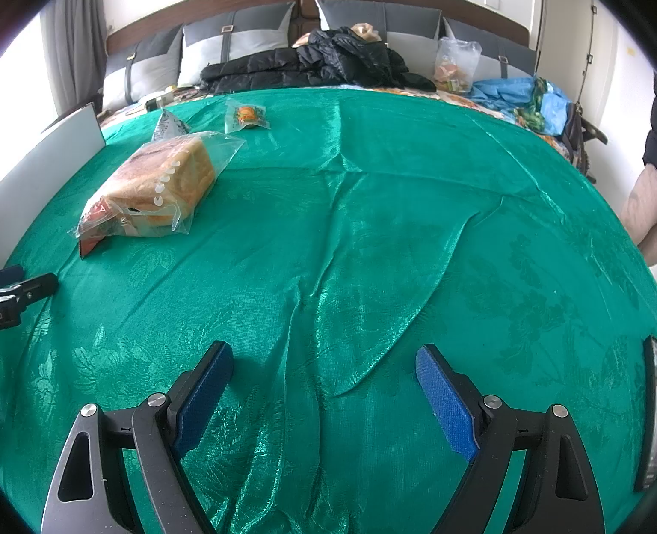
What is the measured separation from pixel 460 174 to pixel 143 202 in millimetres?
274

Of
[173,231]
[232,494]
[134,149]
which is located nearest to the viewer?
[232,494]

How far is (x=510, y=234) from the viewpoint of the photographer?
17.7cm

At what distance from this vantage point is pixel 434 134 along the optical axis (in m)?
0.297

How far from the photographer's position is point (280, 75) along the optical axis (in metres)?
0.738

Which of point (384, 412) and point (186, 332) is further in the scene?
point (186, 332)

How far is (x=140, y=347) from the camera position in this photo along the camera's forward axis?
0.374ft

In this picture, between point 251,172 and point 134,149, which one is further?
point 134,149

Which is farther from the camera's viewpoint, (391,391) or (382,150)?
(382,150)

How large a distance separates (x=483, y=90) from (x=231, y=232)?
1.312 meters

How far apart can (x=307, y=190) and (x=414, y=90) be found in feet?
2.995

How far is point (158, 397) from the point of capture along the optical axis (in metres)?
0.065

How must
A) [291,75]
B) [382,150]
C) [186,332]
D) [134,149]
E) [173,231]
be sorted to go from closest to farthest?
1. [186,332]
2. [173,231]
3. [382,150]
4. [134,149]
5. [291,75]

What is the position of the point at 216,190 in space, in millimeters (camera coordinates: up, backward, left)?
(65, -202, 94)

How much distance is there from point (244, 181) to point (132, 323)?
0.472ft

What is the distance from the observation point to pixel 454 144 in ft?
0.926

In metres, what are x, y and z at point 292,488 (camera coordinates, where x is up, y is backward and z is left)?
(-0.090, -0.079, 0.014)

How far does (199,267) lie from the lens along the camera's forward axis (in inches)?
5.91

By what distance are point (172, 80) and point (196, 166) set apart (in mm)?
1376

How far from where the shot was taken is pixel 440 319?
0.130 metres

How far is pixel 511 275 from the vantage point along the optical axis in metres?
0.150

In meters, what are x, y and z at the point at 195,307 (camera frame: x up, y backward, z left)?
(-0.022, -0.132, 0.074)

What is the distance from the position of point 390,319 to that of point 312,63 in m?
0.982
